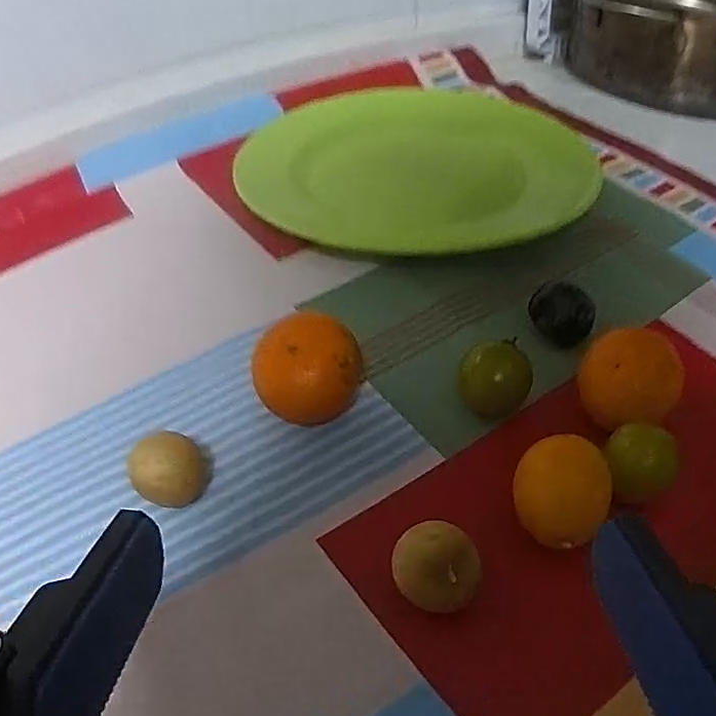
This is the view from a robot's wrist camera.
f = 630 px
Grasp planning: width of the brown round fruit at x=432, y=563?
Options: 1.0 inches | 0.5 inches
1.0 inches
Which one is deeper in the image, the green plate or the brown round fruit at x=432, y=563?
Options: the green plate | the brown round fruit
the green plate
